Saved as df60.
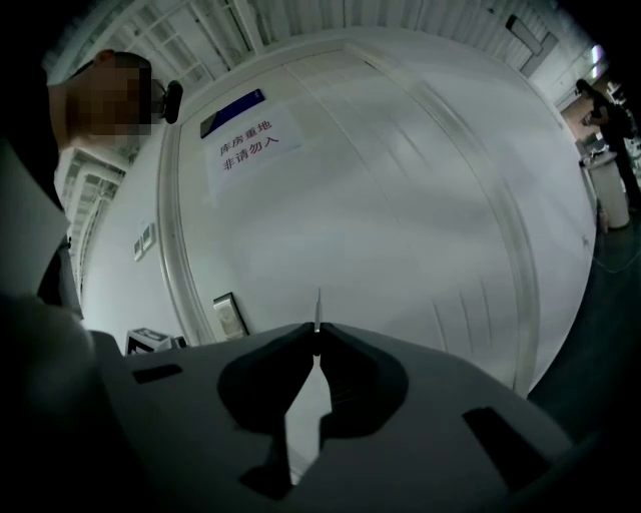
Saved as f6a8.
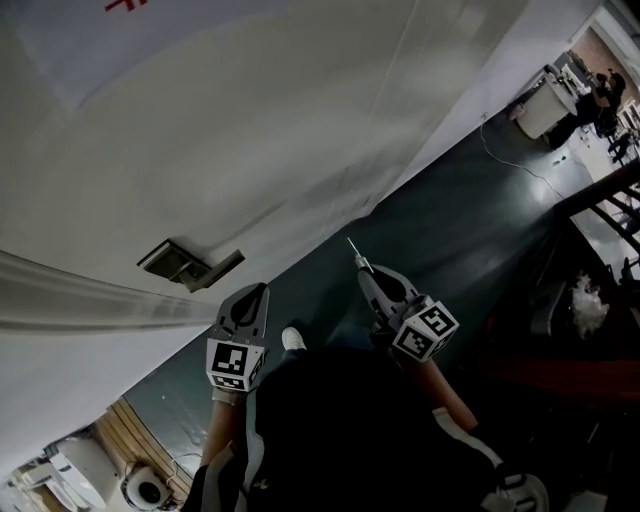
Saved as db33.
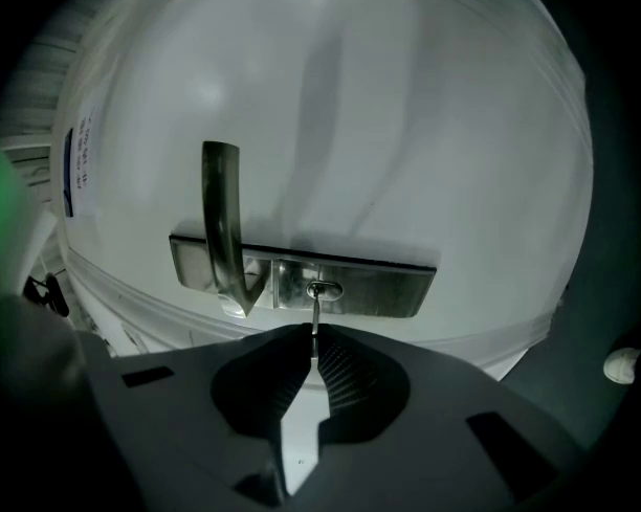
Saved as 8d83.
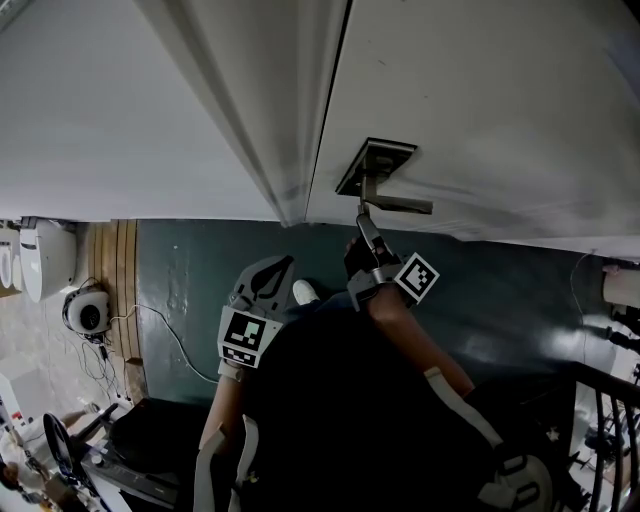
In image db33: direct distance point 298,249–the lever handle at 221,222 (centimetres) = 8.5
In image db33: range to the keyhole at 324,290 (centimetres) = 16.9
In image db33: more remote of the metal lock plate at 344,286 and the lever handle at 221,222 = metal lock plate
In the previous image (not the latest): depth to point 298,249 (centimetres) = 16.1
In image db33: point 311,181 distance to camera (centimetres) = 13.5
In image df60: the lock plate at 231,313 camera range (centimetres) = 33.9
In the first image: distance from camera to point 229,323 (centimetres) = 33.8
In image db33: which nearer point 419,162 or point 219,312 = point 419,162
